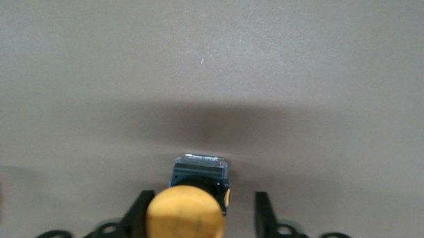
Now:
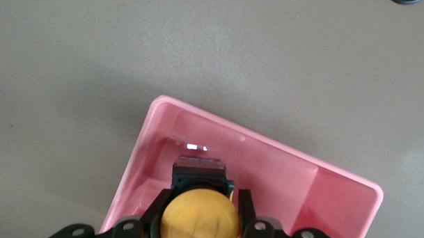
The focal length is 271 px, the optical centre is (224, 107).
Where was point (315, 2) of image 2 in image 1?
out of view
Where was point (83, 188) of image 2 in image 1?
out of view
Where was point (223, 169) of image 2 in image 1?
moved
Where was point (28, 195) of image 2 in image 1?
out of view
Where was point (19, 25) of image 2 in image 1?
[410, 4]
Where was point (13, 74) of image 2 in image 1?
[418, 56]
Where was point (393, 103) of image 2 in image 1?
out of view
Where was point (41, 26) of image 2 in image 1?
out of view
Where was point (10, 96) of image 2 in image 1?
[422, 79]
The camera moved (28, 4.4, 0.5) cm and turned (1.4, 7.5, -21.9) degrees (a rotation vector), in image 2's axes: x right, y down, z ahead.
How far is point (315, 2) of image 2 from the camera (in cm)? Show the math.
Match in image 1: out of view, so can't triangulate
Estimated depth ≈ 21.7 cm
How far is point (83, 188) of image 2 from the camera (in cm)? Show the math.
Match in image 1: out of view, so can't triangulate
Estimated depth ≈ 21.6 cm
